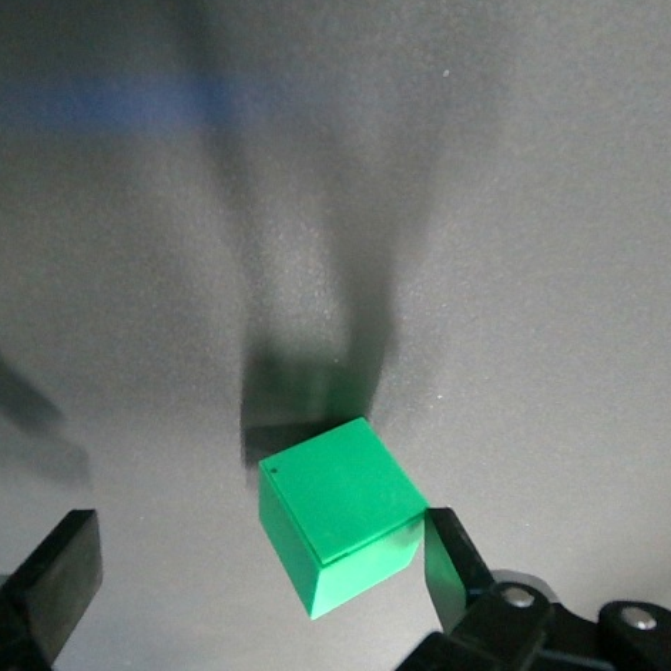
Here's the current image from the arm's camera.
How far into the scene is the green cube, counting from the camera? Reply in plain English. The green cube has a depth from the camera of 144 mm.
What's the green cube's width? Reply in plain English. The real width of the green cube is roughly 44 mm.
